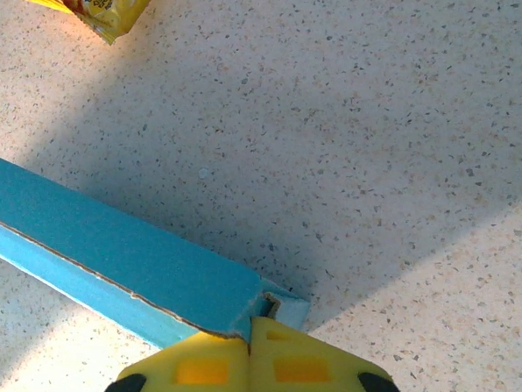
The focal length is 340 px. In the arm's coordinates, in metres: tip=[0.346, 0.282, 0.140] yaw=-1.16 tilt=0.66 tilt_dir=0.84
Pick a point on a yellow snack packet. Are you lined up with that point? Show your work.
Yellow snack packet: pixel (110, 15)
Spot straight below the gripper: (312, 290)
Offset right in the picture ≈ -0.134 m
Offset up in the picture ≈ 0.196 m
Picture right, in the arm's axes = (cos(yaw), sin(yaw)) = (cos(-1.16), sin(-1.16)) = (0.399, -0.917)
Picture up, in the arm's axes = (-sin(yaw), cos(yaw)) = (0.917, 0.399)
Move = offset right × picture right + offset up × picture up = -0.134 × (0.399, -0.917) + 0.196 × (0.917, 0.399) = (0.126, 0.201) m
Goal = tip + move = (0.346, 0.282) + (0.126, 0.201) = (0.472, 0.483) m
Length of the move = √(0.126² + 0.201²) = 0.237 m
Lined up (within 0.02 m)? 0.237 ≥ 0.02, so no
